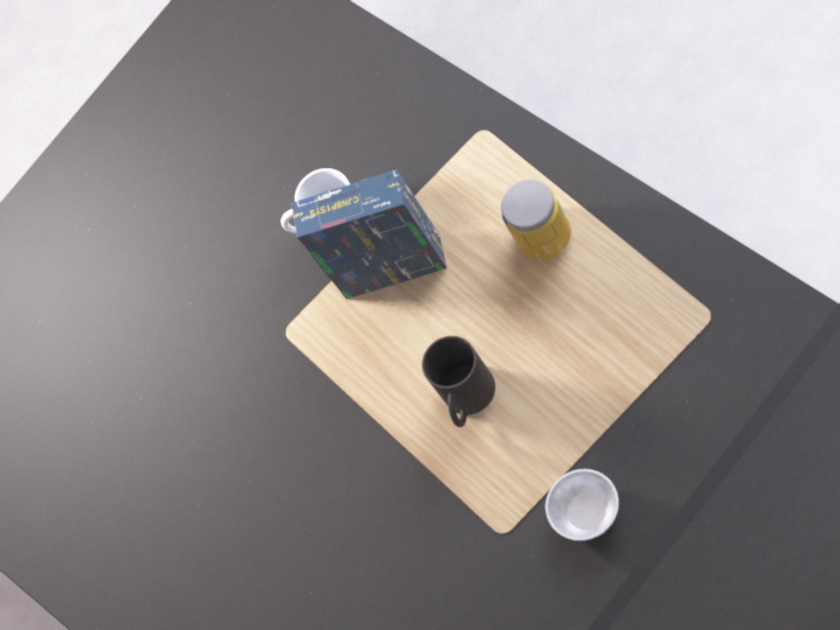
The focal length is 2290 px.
Query: Measure the straight-line distance from the mug at pixel <458, 377> to the spot at <549, 220>.
Result: 0.26 metres
Query: Report the depth value at the bowl at pixel <582, 505>.
Result: 3.15 metres
Query: What is the distance between the box at pixel <369, 234> and the bowl at pixel <582, 505>, measured point to point?
Result: 0.48 metres
Query: What depth does the camera see the jar at pixel <535, 220> at?
Result: 3.22 metres
Query: How far off is the spot at <582, 620> from the spot at <345, 189>?
Result: 0.68 metres
Query: Give the depth of the spot at <416, 274> relative to the camera.
Result: 3.35 metres
Query: I'd like the distance from the camera to the spot at <193, 276>.
Result: 3.47 metres
Query: Compute the depth of the spot at <345, 189> in camera coordinates.
Result: 3.19 metres
